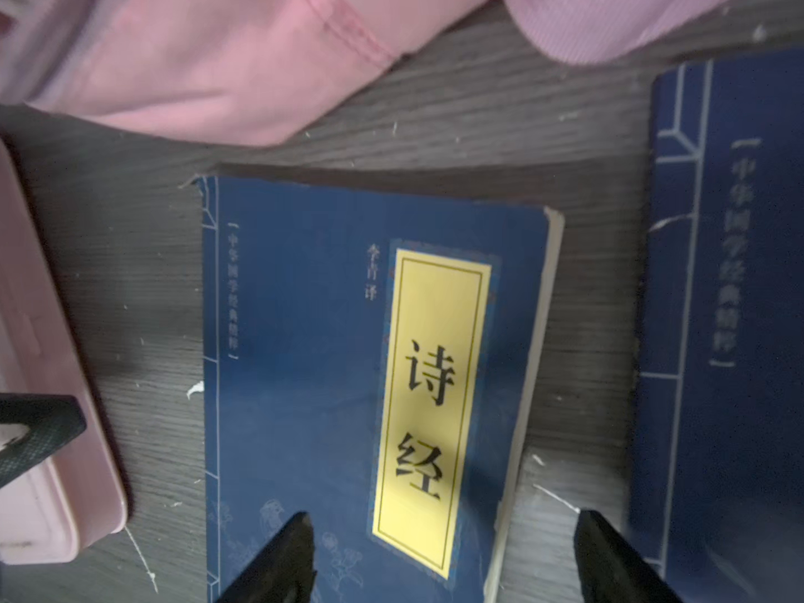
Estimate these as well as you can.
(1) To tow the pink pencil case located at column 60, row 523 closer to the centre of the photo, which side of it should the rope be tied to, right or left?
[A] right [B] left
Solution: A
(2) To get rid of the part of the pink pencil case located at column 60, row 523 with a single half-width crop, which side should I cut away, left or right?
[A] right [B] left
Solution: B
